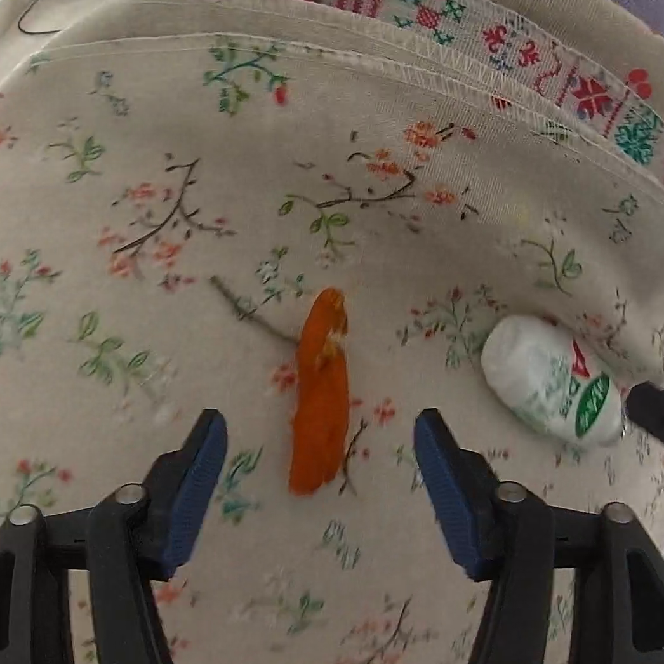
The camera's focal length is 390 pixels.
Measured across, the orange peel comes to 21 mm.
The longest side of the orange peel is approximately 83 mm.
